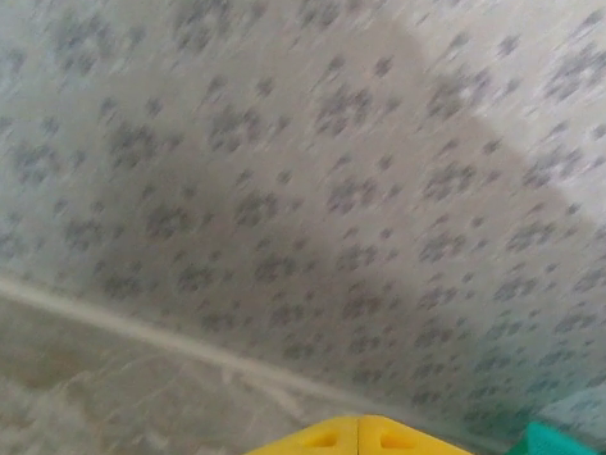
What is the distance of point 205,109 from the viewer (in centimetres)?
39.3

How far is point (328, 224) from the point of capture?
18.73 inches

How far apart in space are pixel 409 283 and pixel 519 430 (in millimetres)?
480

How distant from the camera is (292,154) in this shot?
0.418 metres

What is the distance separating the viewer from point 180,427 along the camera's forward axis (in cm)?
54.5

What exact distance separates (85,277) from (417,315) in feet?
1.208

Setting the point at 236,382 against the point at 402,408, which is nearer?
the point at 236,382

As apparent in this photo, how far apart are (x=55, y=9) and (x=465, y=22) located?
266mm

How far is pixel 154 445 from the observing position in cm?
52.0

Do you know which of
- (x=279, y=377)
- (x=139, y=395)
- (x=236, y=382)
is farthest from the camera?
(x=279, y=377)

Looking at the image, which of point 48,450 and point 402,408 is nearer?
point 48,450

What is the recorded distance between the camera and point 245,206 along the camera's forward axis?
464mm

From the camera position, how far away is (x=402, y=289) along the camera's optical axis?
1.777 ft

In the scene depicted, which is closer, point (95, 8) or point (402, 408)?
point (95, 8)

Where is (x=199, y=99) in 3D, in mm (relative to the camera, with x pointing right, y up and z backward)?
(-76, 94, -386)

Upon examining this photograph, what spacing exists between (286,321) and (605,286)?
1.196 ft

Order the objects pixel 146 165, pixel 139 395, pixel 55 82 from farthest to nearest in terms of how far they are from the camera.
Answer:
pixel 139 395 → pixel 146 165 → pixel 55 82

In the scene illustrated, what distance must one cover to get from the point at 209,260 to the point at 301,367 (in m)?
0.236

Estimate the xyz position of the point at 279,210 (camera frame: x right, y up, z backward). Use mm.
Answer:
(-20, 15, -466)

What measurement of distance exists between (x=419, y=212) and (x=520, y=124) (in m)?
0.117

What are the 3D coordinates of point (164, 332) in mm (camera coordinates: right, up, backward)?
(-162, -124, -601)

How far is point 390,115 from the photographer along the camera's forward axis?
385mm

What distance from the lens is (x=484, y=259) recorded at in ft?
1.643
